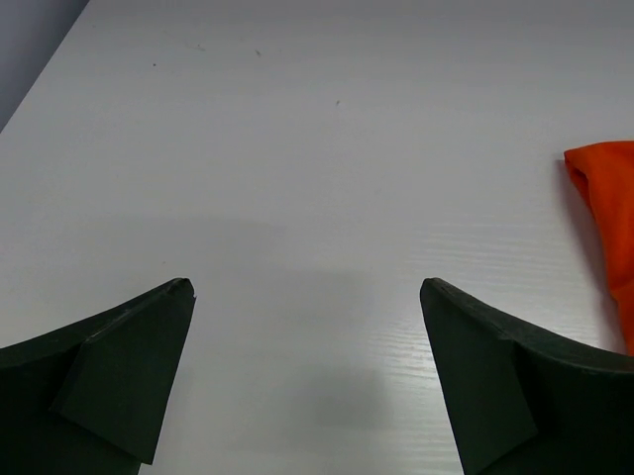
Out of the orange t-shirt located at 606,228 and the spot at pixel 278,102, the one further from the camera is the spot at pixel 278,102.
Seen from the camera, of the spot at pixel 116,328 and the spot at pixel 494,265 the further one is the spot at pixel 494,265.
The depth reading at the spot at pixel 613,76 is 29.9 centimeters.
